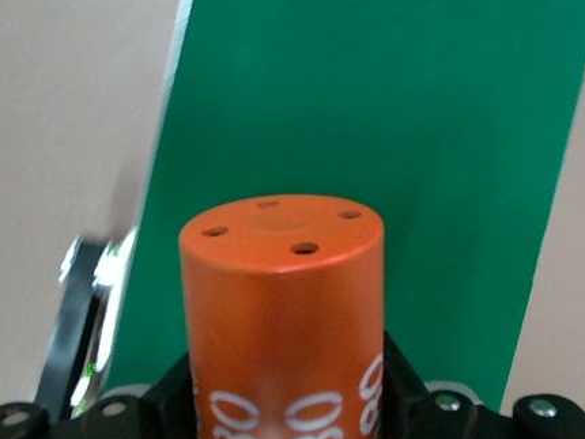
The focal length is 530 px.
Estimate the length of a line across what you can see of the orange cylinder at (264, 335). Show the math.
Actual size ≈ 4.3 cm
Edges: (188, 335), (384, 335)
Size in the image = 384 - 188 = 196 px
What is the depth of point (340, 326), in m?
0.106
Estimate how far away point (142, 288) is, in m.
0.179
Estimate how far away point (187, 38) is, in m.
0.176
